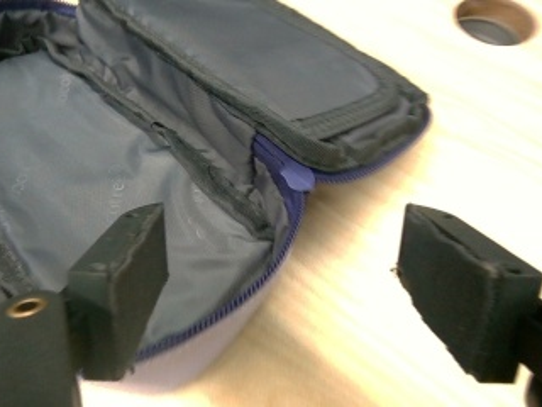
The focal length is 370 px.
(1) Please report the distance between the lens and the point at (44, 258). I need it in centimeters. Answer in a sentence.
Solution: Relative to the camera, the point at (44, 258) sits at a depth of 16 cm.
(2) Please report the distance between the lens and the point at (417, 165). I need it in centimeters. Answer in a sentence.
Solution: Relative to the camera, the point at (417, 165) sits at a depth of 19 cm.
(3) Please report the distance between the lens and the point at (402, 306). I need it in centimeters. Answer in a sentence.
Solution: Relative to the camera, the point at (402, 306) sits at a depth of 16 cm.
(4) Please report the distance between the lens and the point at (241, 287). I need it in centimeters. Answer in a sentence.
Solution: Relative to the camera, the point at (241, 287) sits at a depth of 16 cm.
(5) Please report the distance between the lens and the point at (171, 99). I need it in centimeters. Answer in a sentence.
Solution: Relative to the camera, the point at (171, 99) sits at a depth of 19 cm.
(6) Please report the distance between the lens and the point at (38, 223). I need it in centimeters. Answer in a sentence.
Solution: Relative to the camera, the point at (38, 223) sits at a depth of 16 cm.
